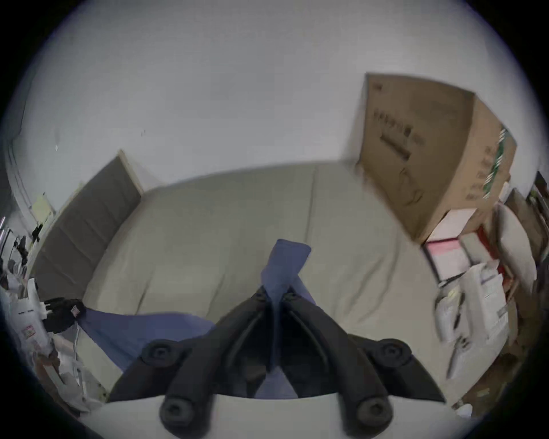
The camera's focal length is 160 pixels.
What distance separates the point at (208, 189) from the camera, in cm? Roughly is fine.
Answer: Roughly 80 cm.
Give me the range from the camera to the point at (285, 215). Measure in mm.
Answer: Roughly 589 mm.
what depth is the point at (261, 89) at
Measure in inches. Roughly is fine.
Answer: Roughly 23 in.
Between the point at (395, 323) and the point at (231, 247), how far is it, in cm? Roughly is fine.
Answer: Roughly 53 cm.
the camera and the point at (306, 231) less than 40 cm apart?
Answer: No.
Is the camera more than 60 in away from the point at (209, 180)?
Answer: No.
